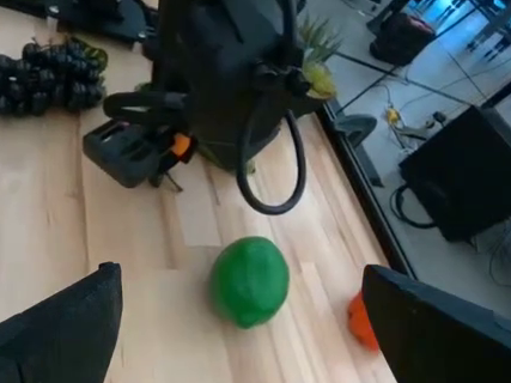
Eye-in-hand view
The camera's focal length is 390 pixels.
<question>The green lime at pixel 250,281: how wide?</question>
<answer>approximately 2.7 inches</answer>
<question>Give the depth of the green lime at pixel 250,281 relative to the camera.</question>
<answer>approximately 12.5 inches</answer>
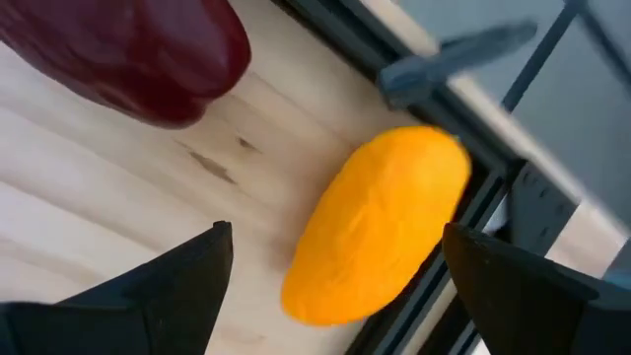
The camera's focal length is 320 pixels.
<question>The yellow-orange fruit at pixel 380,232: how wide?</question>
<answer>approximately 2.3 inches</answer>
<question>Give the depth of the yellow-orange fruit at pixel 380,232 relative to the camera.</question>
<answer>approximately 5.6 inches</answer>
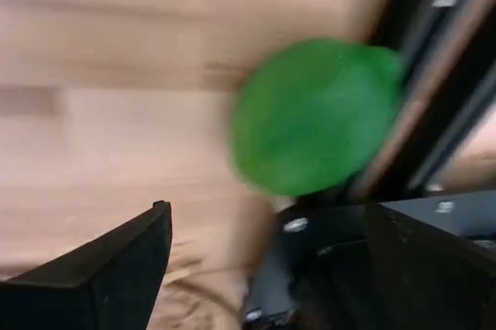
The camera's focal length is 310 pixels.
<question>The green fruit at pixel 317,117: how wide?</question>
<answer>approximately 2.3 inches</answer>
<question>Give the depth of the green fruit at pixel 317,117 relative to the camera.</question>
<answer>approximately 4.1 inches</answer>
